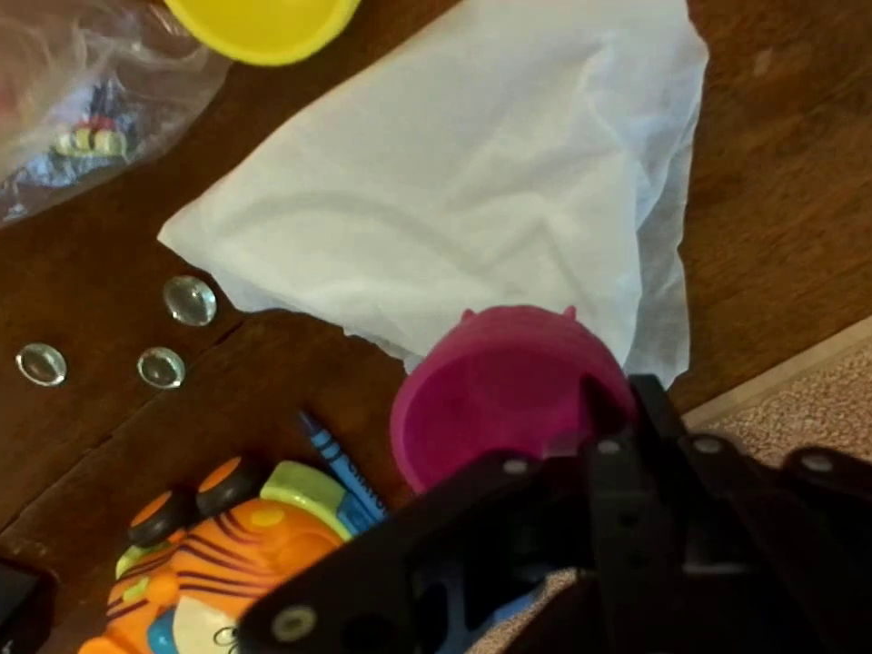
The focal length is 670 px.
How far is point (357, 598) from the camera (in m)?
0.089
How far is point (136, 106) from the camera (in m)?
0.224
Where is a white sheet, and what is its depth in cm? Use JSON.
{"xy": [464, 200], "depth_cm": 22.0}
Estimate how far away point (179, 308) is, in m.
0.265
